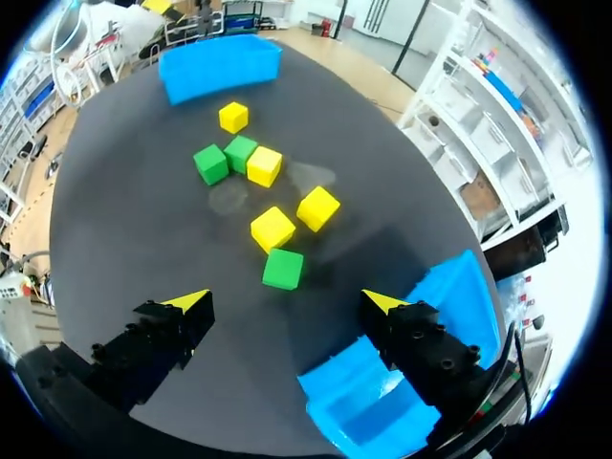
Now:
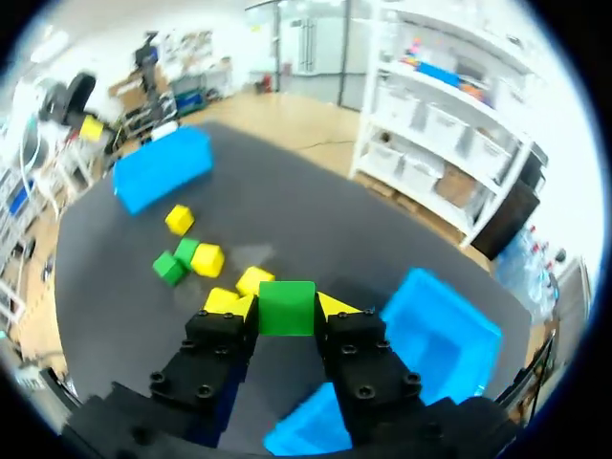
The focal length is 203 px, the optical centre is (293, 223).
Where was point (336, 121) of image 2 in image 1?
[385, 87]
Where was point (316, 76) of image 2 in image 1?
[377, 38]
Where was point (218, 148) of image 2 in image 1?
[283, 64]
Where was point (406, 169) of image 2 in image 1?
[442, 159]
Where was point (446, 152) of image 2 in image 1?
[484, 162]
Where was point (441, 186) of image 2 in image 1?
[466, 191]
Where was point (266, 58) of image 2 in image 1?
[331, 6]
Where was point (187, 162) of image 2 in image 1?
[254, 64]
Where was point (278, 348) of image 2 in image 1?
[324, 285]
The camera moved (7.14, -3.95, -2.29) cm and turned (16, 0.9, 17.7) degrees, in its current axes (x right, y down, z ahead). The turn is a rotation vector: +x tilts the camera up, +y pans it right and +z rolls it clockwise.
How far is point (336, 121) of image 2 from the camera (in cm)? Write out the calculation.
Same point in image 1: (385, 87)
Lens distortion: too large to triangulate
Estimated depth ≈ 234.3 cm
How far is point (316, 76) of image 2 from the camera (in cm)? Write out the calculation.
Same point in image 1: (377, 38)
Lens distortion: too large to triangulate
Estimated depth ≈ 279.5 cm
